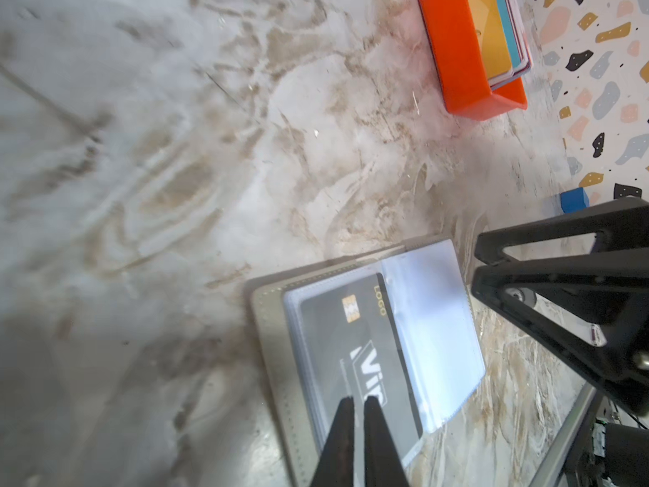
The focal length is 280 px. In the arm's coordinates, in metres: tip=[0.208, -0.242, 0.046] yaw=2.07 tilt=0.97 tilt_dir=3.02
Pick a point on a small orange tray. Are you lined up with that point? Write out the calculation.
Small orange tray: pixel (470, 98)
Going straight down, the gripper lands at: (304, 402)
Gap right in the image ≈ 0.132 m
Gap up in the image ≈ 0.204 m
Image right, in the arm's axes = (cos(yaw), sin(yaw)) = (cos(2.07), sin(2.07)) = (-0.479, 0.878)
Image up, in the arm's axes = (-sin(yaw), cos(yaw)) = (-0.878, -0.479)
Move = gap right × image right + gap up × image up = 0.132 × (-0.479, 0.878) + 0.204 × (-0.878, -0.479) = (-0.242, 0.018) m
Target = tip + move = (0.208, -0.242) + (-0.242, 0.018) = (-0.034, -0.224) m
Distance to move = √((-0.242)² + 0.018²) = 0.243 m
Lined up (within 0.02 m)? 0.243 ≥ 0.02, so no
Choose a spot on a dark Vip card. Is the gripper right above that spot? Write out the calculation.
Dark Vip card: pixel (348, 318)
Going straight down, the gripper lands at: (304, 402)
Gap right in the image ≈ 0.021 m
Gap up in the image ≈ 0.033 m
Image right, in the arm's axes = (cos(yaw), sin(yaw)) = (cos(2.07), sin(2.07)) = (-0.479, 0.878)
Image up, in the arm's axes = (-sin(yaw), cos(yaw)) = (-0.878, -0.479)
Move = gap right × image right + gap up × image up = 0.021 × (-0.479, 0.878) + 0.033 × (-0.878, -0.479) = (-0.039, 0.003) m
Target = tip + move = (0.208, -0.242) + (-0.039, 0.003) = (0.169, -0.239) m
Distance to move = √((-0.039)² + 0.003²) = 0.039 m
Lined up (within 0.02 m)? 0.039 ≥ 0.02, so no
